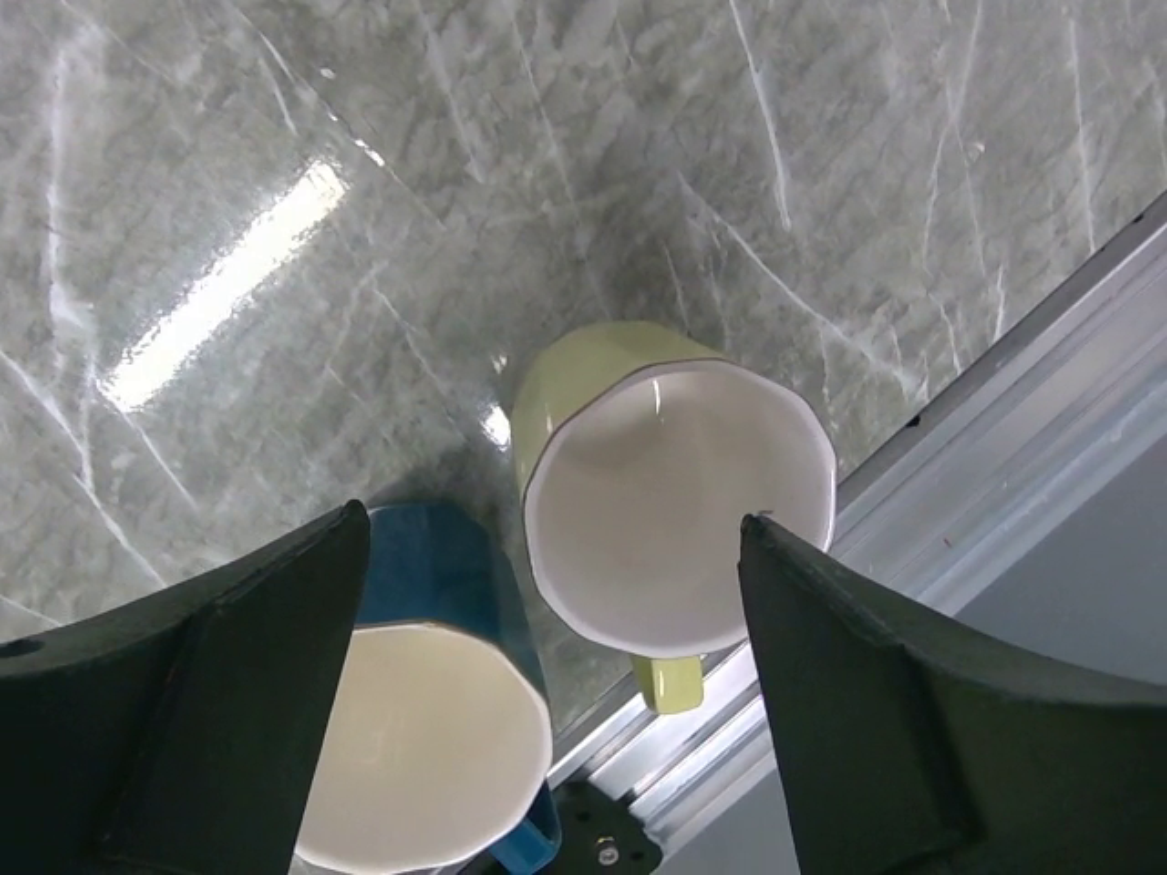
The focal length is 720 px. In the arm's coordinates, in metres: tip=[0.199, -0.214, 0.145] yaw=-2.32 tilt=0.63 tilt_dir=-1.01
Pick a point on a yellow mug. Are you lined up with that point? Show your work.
Yellow mug: pixel (650, 442)
Where the gripper would land, going straight down: (539, 488)
Gap right in the picture ≈ 0.059 m
Gap up in the picture ≈ -0.023 m (measured parallel to the ground, though from here the point appears above the landing spot)
Picture right, in the arm's axes = (cos(yaw), sin(yaw)) = (cos(-2.32), sin(-2.32)) = (-0.681, -0.732)
Picture up, in the arm's axes = (-sin(yaw), cos(yaw)) = (0.732, -0.681)
Move = gap right × picture right + gap up × picture up = 0.059 × (-0.681, -0.732) + (-0.023) × (0.732, -0.681) = (-0.057, -0.028) m
Goal = tip + move = (0.199, -0.214) + (-0.057, -0.028) = (0.142, -0.242) m
Distance to move = √((-0.057)² + (-0.028)²) = 0.064 m
Lined up (within 0.02 m)? 0.064 ≥ 0.02, so no
